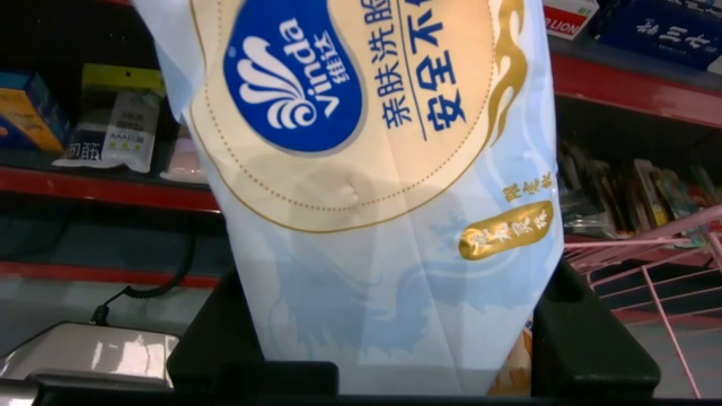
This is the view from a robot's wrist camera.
Q: What is the distance between the camera and the surface at (563, 63) (cm)?
A: Approx. 39.6 centimeters.
Q: What is the distance between the camera and the surface at (40, 63) (cm)?
A: Approx. 70.7 centimeters.
Q: What is the distance between the camera and the surface at (701, 168) (cm)?
A: Approx. 107.4 centimeters.
Q: What is the distance between the camera and the surface at (562, 49) (cm)?
A: Approx. 39.8 centimeters.
